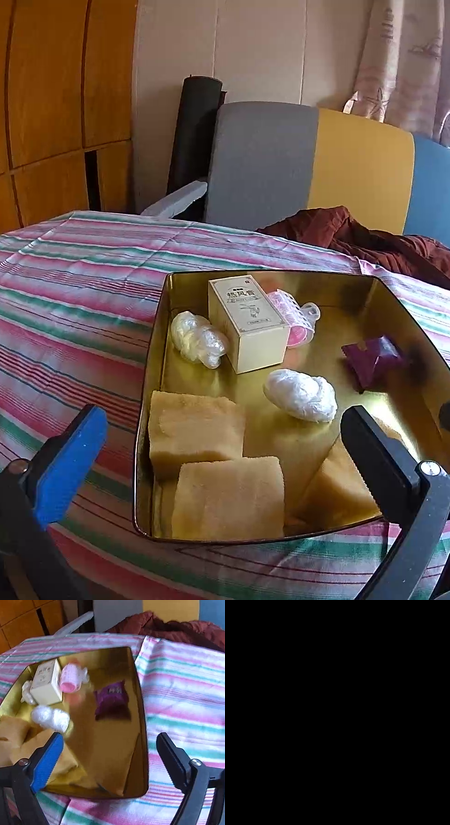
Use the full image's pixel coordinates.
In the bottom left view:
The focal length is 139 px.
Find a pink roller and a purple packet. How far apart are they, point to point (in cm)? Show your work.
Pink roller: pixel (71, 678), depth: about 27.8 cm
Purple packet: pixel (111, 700), depth: about 22.2 cm
Difference in the image plane: about 9.3 cm
Depth difference = 27.8 - 22.2 = 5.6 cm
Total distance = sqrt(difference in the image plane^2 + depth difference^2) = sqrt(9.3^2 + 5.6^2) = 10.9 cm
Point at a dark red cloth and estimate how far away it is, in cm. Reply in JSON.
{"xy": [191, 632], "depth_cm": 41.7}
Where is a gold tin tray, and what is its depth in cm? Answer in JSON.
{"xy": [112, 740], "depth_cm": 20.2}
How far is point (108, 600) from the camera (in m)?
0.823
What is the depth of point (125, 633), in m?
0.523
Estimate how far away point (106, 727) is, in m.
0.221
